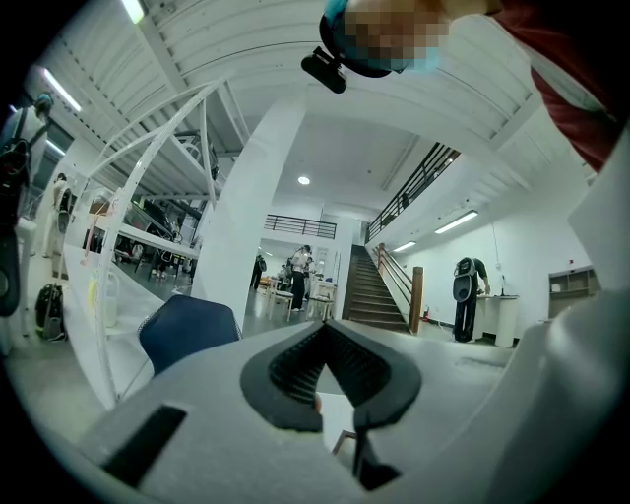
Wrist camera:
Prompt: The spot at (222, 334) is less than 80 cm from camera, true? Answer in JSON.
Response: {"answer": true}

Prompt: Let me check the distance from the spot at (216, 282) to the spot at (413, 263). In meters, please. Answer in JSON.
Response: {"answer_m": 4.077}

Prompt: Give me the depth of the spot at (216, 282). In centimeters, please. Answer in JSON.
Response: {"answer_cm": 66.0}

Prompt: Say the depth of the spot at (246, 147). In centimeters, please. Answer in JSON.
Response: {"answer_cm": 77.9}

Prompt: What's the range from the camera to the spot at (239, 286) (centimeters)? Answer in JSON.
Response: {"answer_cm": 77.6}

